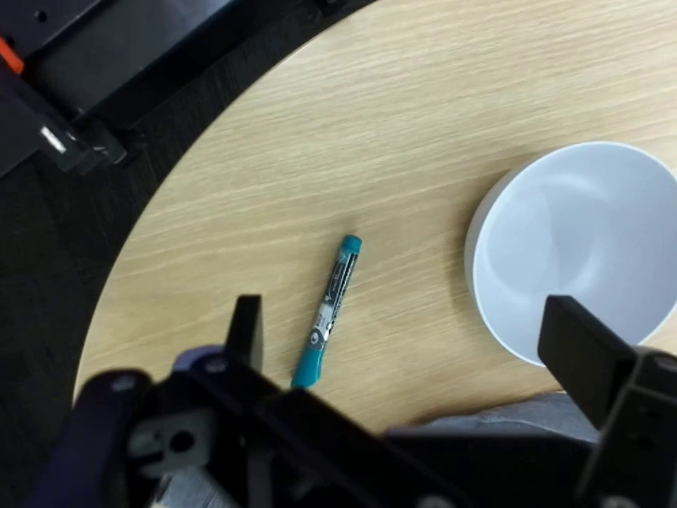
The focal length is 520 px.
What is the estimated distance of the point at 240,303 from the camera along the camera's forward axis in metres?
0.147

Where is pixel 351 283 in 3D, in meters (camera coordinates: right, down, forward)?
(0.010, 0.025, 0.426)

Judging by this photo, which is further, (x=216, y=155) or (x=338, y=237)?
(x=338, y=237)

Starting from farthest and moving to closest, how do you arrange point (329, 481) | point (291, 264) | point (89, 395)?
point (291, 264), point (89, 395), point (329, 481)

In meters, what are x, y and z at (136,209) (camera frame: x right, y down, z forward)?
(-0.426, -0.093, 1.063)

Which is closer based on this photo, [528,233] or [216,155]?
[216,155]

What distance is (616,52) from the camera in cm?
40.6

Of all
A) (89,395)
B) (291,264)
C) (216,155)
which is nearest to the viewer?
(89,395)

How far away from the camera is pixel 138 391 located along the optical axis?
0.102m

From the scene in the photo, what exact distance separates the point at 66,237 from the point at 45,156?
0.167 meters

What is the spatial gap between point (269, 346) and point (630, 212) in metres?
0.301

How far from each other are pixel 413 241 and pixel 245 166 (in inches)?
5.81

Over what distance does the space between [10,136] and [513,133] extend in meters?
0.360

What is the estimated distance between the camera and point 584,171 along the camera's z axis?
0.401 m

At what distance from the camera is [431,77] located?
38.9 cm

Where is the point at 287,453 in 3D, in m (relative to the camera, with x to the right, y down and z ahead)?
(-0.009, 0.033, 0.085)

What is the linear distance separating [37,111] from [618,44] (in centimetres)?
40.7

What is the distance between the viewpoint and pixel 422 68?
385mm

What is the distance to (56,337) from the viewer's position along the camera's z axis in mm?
1091

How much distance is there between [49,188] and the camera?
1.012 meters

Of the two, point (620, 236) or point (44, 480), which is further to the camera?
point (620, 236)

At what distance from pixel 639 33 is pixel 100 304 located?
457 mm

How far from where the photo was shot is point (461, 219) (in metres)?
0.425
